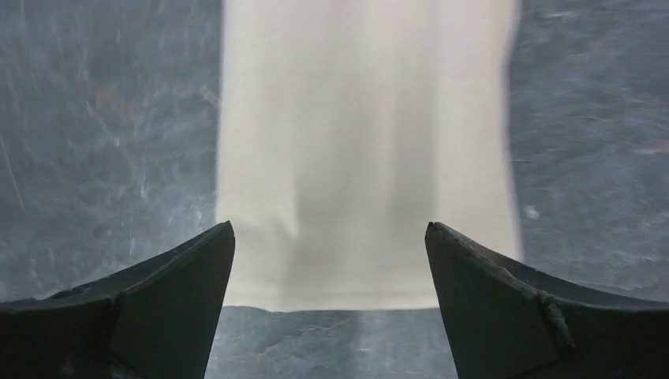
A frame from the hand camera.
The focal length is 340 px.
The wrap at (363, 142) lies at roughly 25.3 centimetres from the camera.
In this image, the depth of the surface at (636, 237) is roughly 25.0 centimetres.
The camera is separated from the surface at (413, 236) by 25.2 centimetres.
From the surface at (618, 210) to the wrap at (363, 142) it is 19.6 centimetres.
